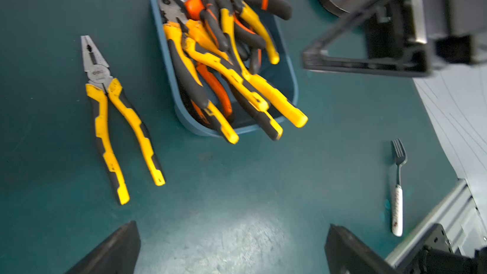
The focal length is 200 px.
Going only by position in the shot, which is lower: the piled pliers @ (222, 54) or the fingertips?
The fingertips
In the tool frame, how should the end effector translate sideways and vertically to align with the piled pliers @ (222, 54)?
Left by 0.5 inches, up by 2.1 inches
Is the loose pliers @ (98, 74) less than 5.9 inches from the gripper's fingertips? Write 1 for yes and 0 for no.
0
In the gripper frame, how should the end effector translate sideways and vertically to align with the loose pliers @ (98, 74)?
Left by 5.8 inches, up by 1.4 inches
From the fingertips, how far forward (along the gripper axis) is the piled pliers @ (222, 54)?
6.7 inches
